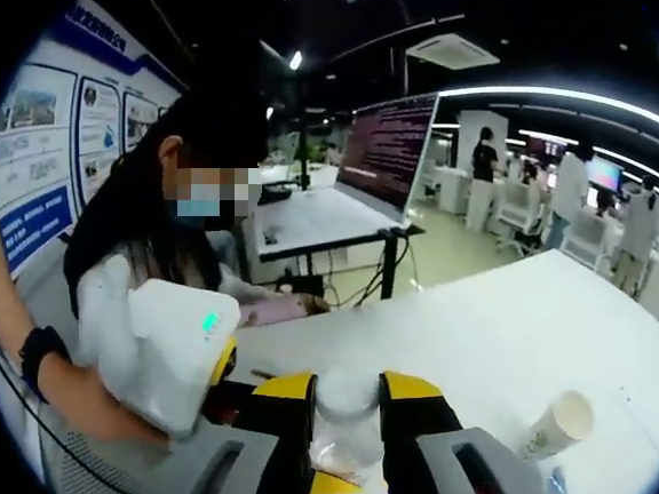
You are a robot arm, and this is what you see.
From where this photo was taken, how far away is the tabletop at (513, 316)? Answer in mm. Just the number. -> 374
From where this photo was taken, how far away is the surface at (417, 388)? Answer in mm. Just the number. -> 83
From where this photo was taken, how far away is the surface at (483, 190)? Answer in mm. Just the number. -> 2788
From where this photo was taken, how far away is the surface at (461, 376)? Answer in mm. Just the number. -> 270
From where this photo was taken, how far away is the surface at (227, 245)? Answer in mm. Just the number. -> 1406
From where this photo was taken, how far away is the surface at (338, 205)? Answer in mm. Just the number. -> 522
